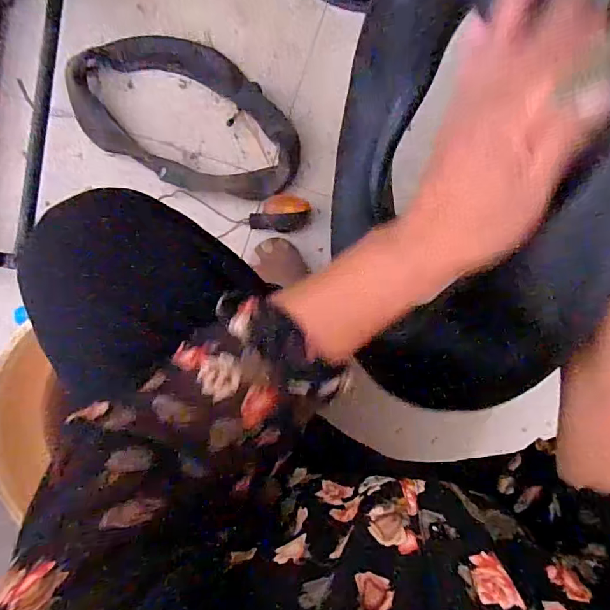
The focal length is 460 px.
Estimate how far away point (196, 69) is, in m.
0.739
